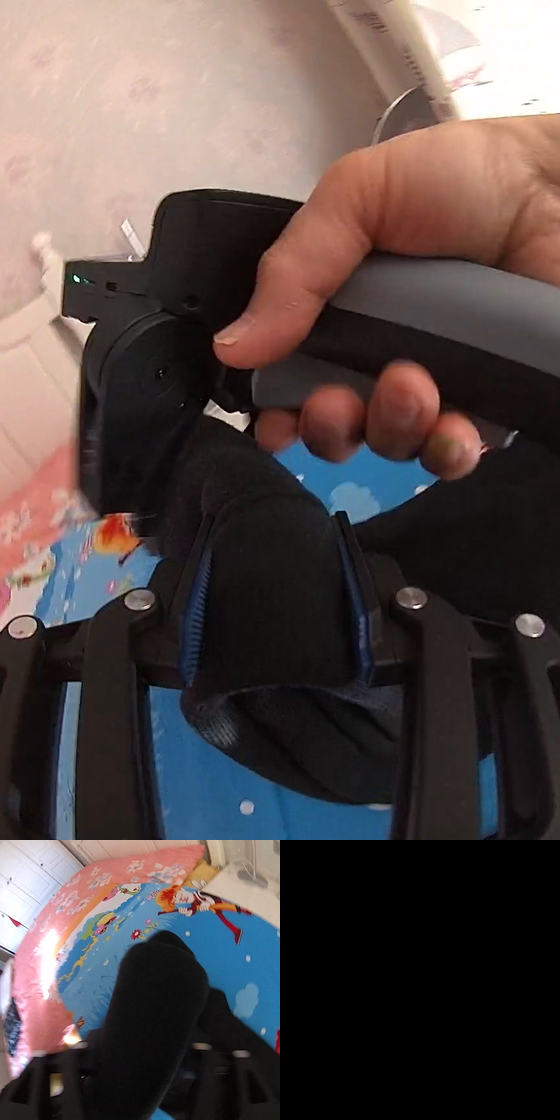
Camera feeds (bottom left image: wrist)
**Question:** What's the as-the-crow-flies distance from the spot at column 226, row 996 to the pink flowered quilt located at column 47, row 970?
A) 1079 mm
B) 762 mm
C) 1527 mm
**Answer:** B)

**Question:** How far is the pink flowered quilt located at column 47, row 970 from where the picture was taken?
A) 327 mm
B) 617 mm
**Answer:** B)

**Question:** depth of the blue cartoon sheet located at column 251, row 948
A) 247 mm
B) 828 mm
C) 135 mm
D) 452 mm
**Answer:** A)

**Question:** Along the viewing direction, how far away is the spot at column 38, row 913?
A) 1397 mm
B) 841 mm
C) 2322 mm
**Answer:** A)

